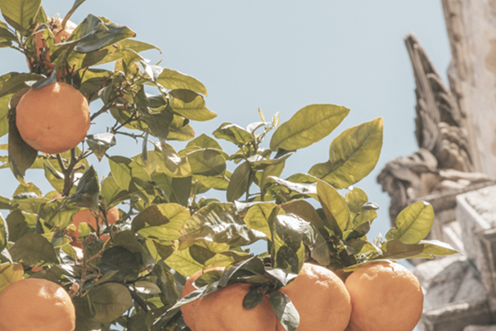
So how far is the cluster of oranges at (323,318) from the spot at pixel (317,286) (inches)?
1.0 inches
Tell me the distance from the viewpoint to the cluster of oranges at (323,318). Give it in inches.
38.0 inches
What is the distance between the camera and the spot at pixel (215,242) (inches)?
41.1 inches
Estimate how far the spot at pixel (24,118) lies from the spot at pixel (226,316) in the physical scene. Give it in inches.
11.4 inches
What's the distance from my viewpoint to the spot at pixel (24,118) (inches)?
43.8 inches
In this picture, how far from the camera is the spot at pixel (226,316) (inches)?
38.3 inches
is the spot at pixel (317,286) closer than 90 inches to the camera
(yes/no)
yes
